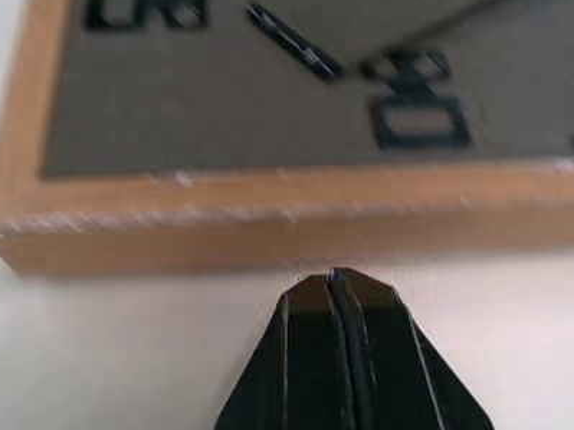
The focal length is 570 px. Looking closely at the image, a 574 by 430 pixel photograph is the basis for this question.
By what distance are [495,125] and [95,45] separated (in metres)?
0.087

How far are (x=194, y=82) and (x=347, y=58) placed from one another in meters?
0.033

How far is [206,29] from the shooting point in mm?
128

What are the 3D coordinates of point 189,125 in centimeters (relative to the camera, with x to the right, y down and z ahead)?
(-2.0, -1.8, 11.4)

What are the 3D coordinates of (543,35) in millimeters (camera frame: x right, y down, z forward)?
(59, -42, 132)

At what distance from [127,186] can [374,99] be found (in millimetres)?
53

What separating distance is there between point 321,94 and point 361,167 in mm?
21

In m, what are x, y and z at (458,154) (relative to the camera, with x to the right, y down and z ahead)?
(0.033, -0.012, 0.111)

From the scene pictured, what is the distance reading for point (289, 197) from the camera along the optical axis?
0.104m

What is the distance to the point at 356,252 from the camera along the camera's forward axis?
108 millimetres

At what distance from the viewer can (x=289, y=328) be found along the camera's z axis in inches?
2.82

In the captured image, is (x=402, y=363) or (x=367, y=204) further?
(x=367, y=204)

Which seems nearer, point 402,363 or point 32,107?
point 402,363

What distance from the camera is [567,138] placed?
0.115 meters

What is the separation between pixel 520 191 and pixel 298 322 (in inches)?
2.42

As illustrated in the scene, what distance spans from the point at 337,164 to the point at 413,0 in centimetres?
5.1

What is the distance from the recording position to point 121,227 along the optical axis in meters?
0.102

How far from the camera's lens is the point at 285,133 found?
0.114 meters

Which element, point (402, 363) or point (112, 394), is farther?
point (112, 394)

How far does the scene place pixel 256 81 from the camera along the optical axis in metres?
0.122

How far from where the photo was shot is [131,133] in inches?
4.42
